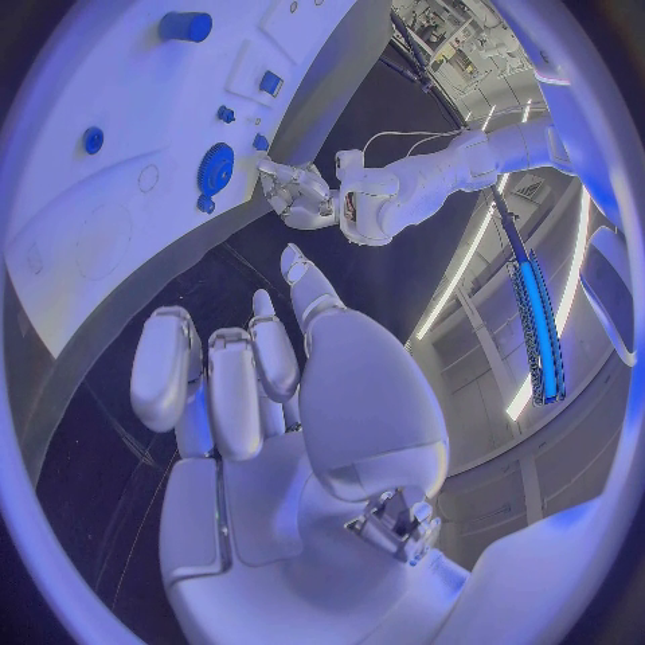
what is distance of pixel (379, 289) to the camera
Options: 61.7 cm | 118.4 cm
118.4 cm
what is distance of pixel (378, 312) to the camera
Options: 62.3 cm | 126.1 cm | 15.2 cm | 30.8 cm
126.1 cm
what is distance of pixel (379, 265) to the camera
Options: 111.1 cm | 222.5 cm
111.1 cm
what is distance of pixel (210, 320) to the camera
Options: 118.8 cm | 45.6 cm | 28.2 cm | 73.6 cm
73.6 cm
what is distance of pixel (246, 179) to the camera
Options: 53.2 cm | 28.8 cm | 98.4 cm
28.8 cm
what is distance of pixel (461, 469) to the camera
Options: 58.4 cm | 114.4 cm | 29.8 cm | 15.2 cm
114.4 cm
